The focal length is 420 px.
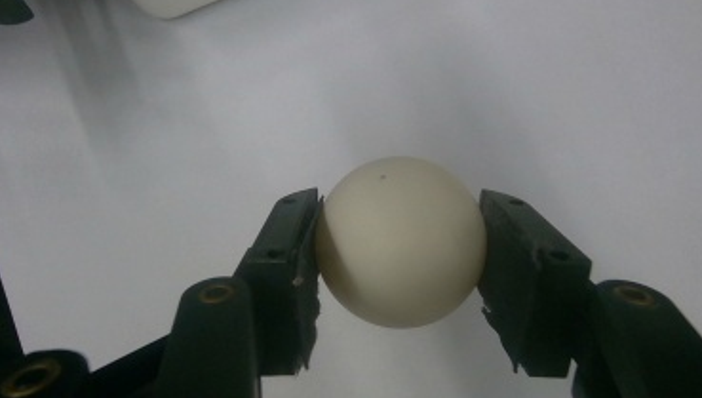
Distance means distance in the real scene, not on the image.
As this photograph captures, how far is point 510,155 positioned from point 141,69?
0.769 feet

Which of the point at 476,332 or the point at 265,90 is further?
the point at 265,90

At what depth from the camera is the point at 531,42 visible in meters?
0.261

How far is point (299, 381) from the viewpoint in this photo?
228mm

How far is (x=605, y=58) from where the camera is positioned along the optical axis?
10.19 inches

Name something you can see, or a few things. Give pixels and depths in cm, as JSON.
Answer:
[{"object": "cream-white ball", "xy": [402, 240], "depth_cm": 7.3}]

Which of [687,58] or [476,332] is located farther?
[687,58]

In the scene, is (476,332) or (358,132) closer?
(476,332)

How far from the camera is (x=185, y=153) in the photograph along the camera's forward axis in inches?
9.87

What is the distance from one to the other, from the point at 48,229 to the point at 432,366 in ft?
0.776

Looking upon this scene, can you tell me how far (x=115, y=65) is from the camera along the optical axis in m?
0.261

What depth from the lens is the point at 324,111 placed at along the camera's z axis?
254mm

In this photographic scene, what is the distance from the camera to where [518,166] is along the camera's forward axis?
0.247 meters

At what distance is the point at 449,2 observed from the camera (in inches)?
10.44

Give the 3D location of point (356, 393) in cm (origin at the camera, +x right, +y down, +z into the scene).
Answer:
(0.3, 10.7, 22.7)

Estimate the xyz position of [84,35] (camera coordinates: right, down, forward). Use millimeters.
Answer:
(-169, -104, 264)

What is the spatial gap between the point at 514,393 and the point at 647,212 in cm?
13.3

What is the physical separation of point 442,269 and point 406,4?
23.7cm
